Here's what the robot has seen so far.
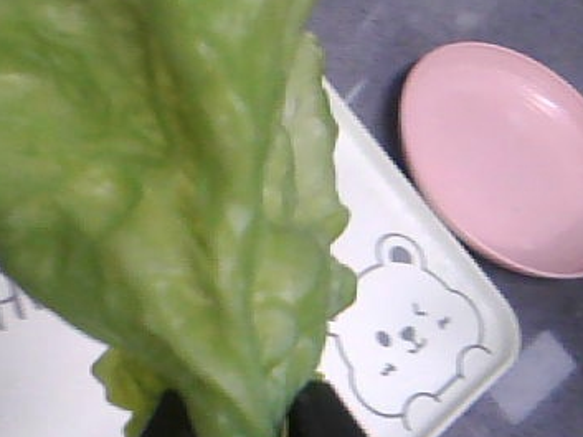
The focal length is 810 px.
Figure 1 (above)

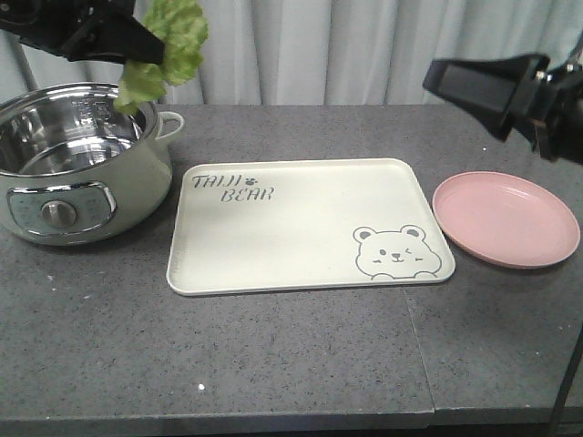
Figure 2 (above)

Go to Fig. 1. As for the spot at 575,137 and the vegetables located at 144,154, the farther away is the spot at 575,137.
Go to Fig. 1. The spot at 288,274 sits 11.1 cm from the camera.
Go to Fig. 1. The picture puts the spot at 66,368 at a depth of 40.5 cm.
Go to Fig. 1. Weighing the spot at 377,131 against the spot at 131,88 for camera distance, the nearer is the spot at 131,88.
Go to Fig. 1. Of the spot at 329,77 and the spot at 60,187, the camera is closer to the spot at 60,187.
